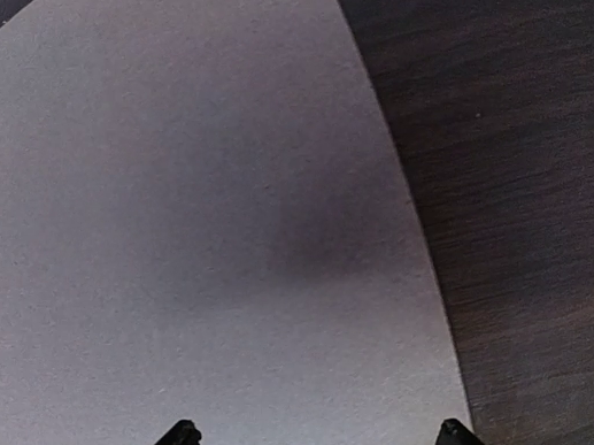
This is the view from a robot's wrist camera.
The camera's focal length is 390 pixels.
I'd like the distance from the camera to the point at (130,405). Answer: about 15.1 cm
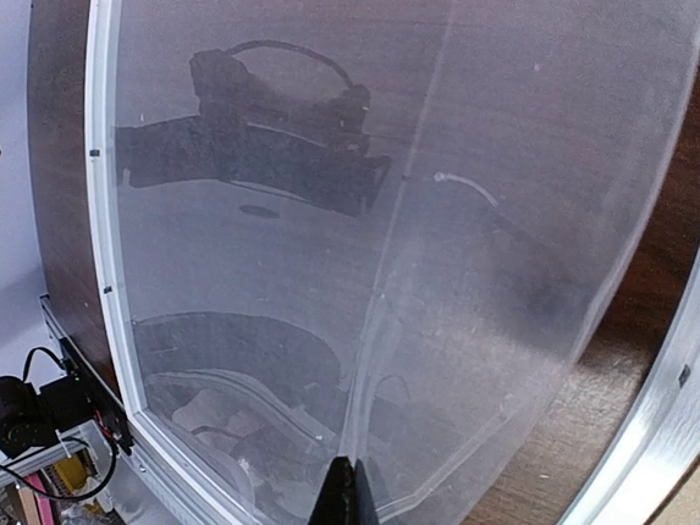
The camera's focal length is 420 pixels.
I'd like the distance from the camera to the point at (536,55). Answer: about 8.8 cm
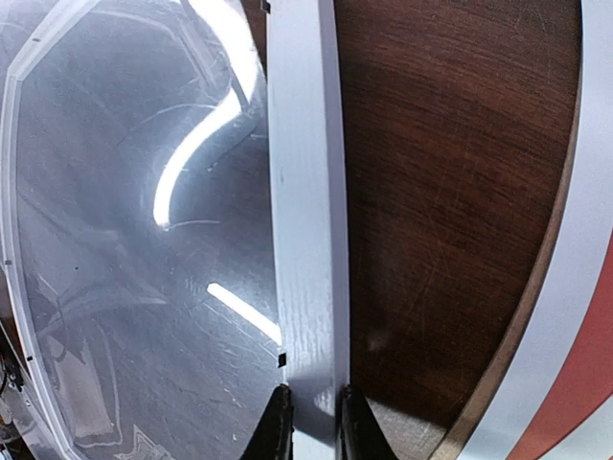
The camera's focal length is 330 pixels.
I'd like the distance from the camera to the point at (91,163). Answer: about 14.5 cm
